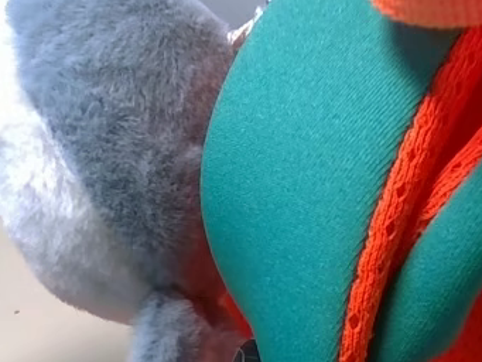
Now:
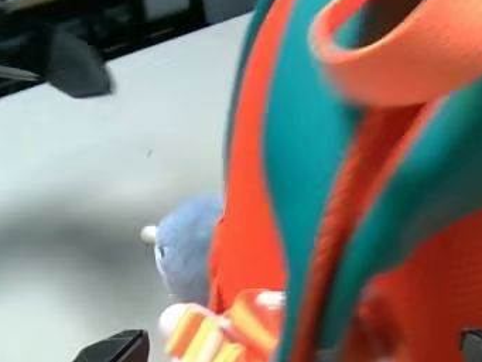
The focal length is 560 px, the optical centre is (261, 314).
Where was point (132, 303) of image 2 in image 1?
out of view
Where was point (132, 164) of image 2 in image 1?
out of view
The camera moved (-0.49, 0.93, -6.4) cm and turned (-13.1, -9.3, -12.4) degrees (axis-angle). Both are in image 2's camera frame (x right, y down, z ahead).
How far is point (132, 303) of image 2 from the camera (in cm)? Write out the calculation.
In image 1: out of view, so can't triangulate
Estimated depth ≈ 41.1 cm
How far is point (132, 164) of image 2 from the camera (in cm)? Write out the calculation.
In image 1: out of view, so can't triangulate
Estimated depth ≈ 56.4 cm
